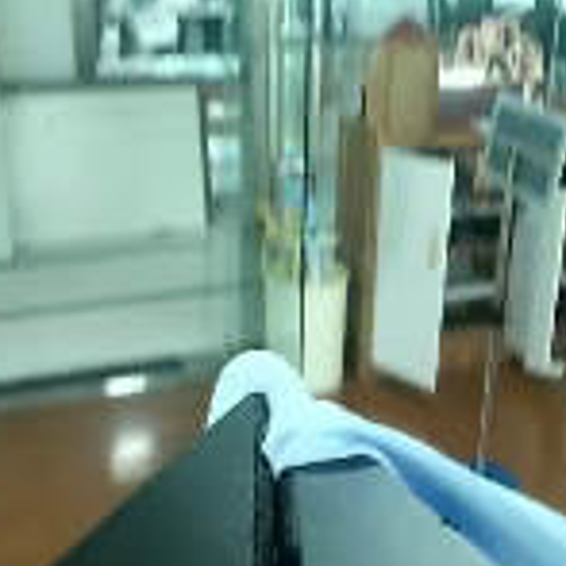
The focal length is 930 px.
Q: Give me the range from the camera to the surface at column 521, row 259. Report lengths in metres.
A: 2.799
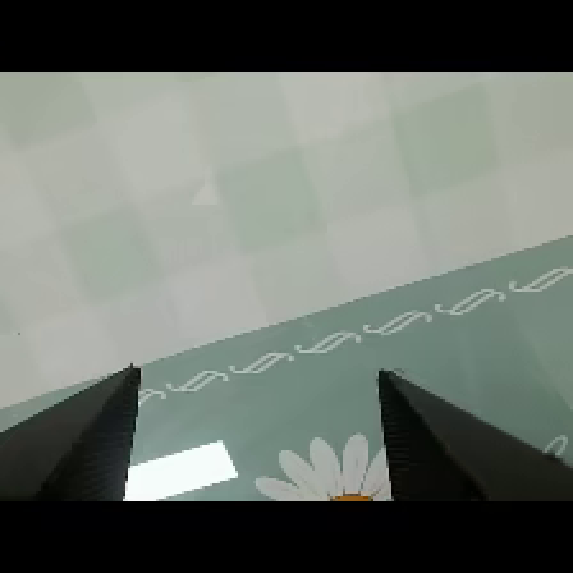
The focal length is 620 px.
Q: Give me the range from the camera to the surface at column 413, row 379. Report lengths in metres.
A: 0.309
